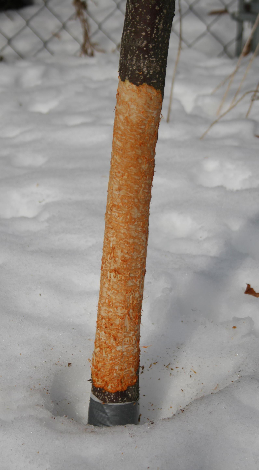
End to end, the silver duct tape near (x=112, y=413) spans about 6.5 cm.
